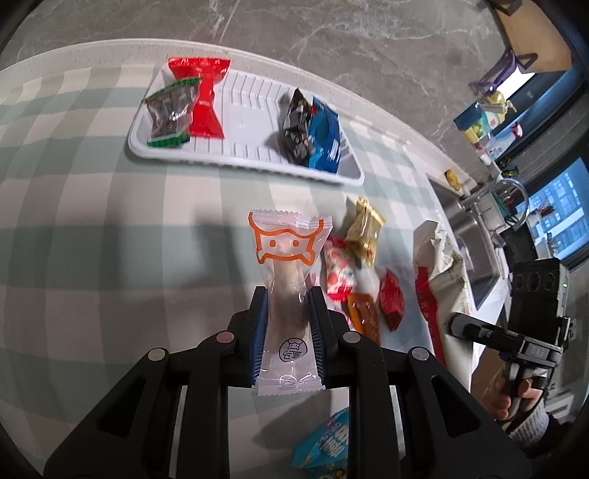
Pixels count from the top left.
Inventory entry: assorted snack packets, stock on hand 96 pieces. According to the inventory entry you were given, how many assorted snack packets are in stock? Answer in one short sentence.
There are 96 pieces in stock.
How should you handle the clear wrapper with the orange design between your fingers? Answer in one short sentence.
Grip it gently so that the wrapper doesn't tear and what's inside isn't crushed.
I need to know which is nearer the camera, the spot at column 334, row 426 or the strawberry-print packet located at column 340, row 271. Answer in JSON.
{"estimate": "spot at column 334, row 426"}
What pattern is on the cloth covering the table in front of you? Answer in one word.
Checkered
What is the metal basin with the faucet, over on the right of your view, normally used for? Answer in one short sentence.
It is a sink, normally used for washing dishes, food or hands.
The black packet located at column 294, row 129 and the steel sink located at column 475, row 243: which is further from the camera? Answer in JSON.
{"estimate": "steel sink"}
